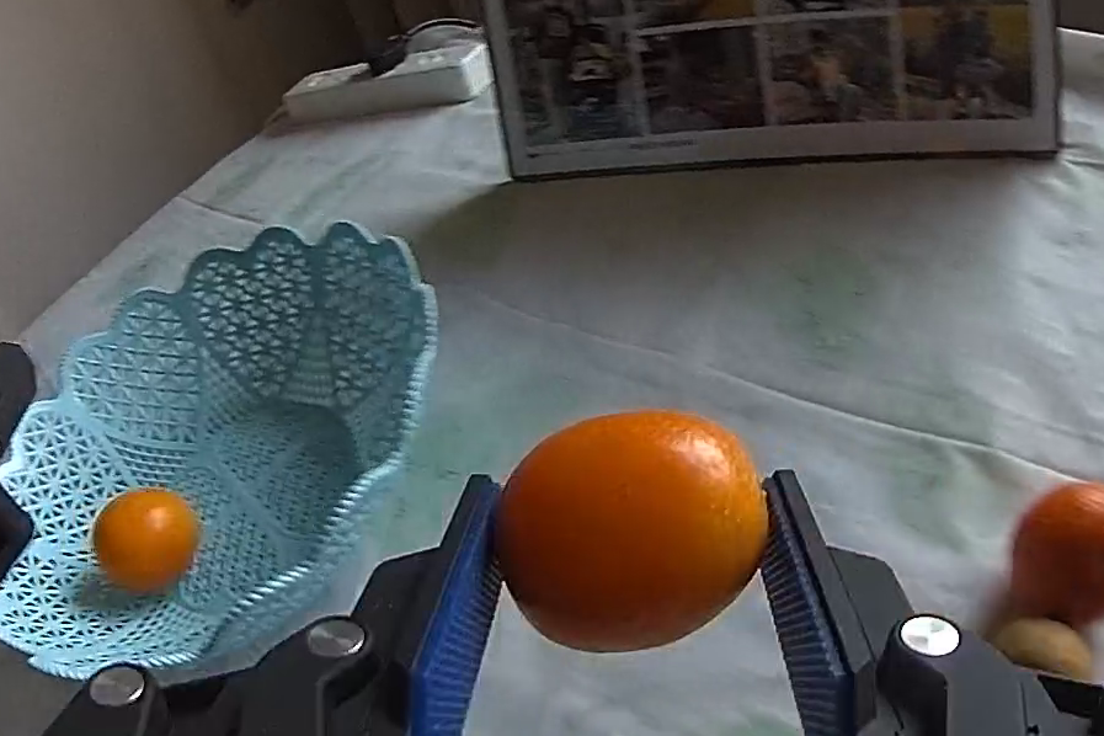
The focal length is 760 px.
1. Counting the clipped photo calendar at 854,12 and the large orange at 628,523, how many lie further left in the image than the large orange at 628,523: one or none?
none
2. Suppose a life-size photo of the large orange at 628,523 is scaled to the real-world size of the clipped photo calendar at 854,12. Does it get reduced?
no
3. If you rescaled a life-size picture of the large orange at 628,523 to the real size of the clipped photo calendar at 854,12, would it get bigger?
yes
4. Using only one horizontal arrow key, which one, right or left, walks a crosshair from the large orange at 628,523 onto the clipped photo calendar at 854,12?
right
